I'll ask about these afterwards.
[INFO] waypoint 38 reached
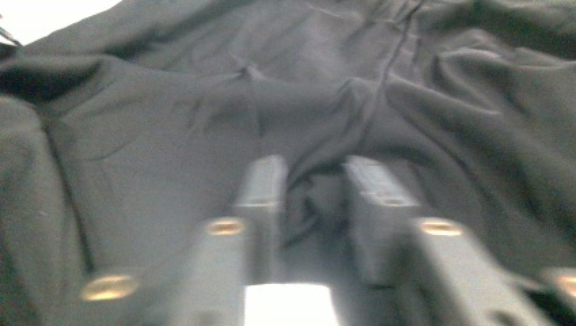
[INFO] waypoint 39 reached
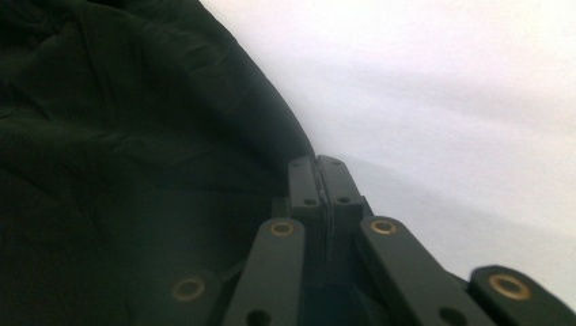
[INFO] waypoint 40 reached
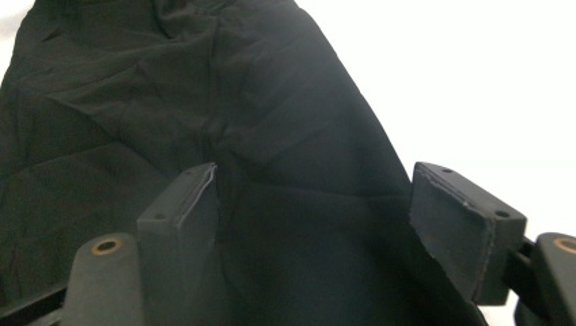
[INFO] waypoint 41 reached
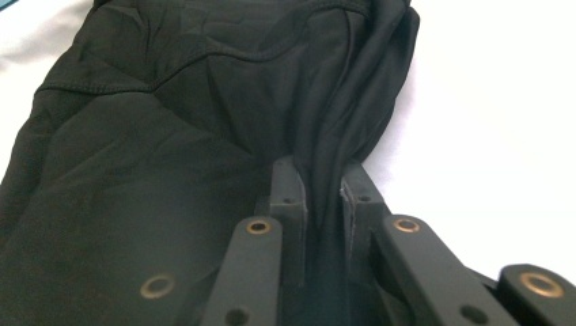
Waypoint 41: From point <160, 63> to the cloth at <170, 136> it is 6 centimeters.
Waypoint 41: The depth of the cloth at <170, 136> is 15 centimeters.
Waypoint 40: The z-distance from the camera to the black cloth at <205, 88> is 19 centimeters.
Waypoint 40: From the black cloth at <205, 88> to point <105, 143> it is 7 centimeters.
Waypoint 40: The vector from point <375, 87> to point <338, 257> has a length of 10 centimeters.
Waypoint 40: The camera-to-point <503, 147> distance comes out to 14 centimeters.
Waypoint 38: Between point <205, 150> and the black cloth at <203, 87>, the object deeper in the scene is the black cloth at <203, 87>.
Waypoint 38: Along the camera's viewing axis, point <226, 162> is 14 centimeters out.
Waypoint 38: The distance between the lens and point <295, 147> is 14 centimeters.
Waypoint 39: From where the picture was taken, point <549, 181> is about 11 centimeters away.
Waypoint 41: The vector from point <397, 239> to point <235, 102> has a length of 11 centimeters.
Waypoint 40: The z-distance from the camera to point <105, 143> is 18 centimeters.
